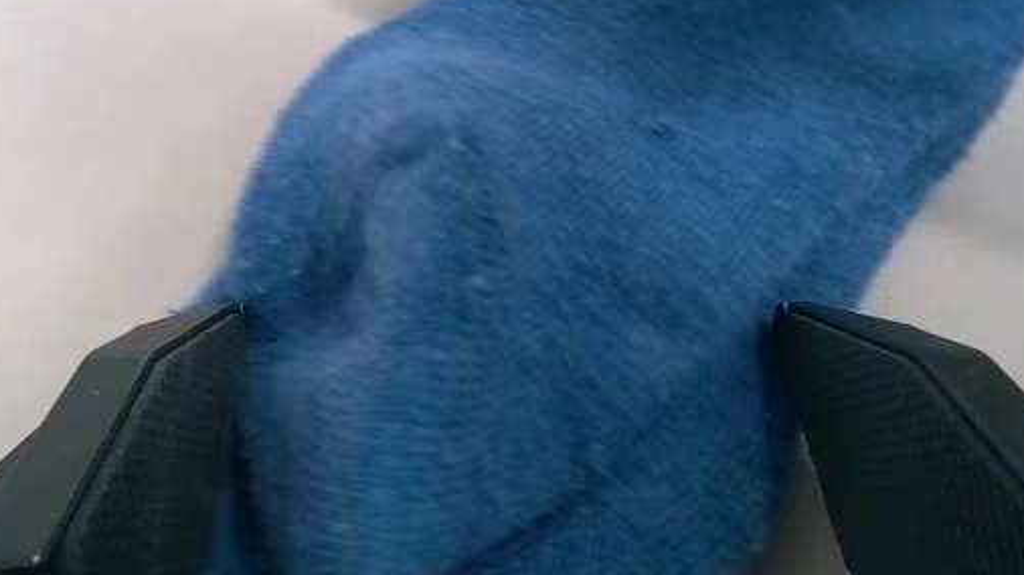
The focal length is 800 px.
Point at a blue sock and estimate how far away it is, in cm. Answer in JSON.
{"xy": [531, 217], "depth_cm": 9.1}
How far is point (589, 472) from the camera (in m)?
0.08
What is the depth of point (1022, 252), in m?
0.11
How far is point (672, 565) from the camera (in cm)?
8.2
